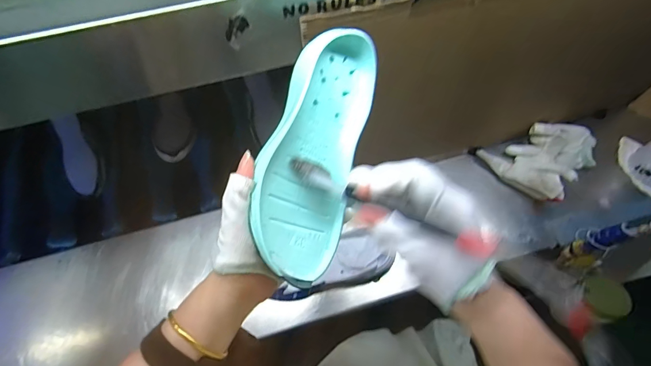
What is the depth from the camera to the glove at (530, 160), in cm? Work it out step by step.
Opposite edges: (476, 155), (593, 156)
Physical size parallel to the image plane: about 21.7 cm
Size in the image = sqrt((593 - 476)^2 + (156 - 155)^2) = 117 px
Focal length: about 370 px
Depth = focal length * physical size / size in the image = 370 * 21.7 / 117 = 68.6 cm
